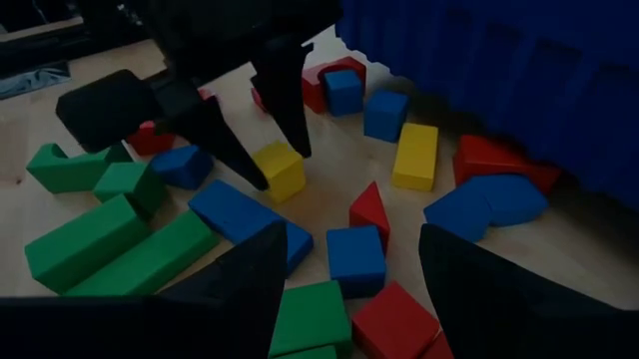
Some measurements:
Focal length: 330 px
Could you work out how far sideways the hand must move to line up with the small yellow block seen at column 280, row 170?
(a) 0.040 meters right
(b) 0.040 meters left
(b) 0.040 meters left
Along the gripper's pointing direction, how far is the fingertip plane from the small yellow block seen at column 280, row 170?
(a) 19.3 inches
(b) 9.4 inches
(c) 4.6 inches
(c) 4.6 inches
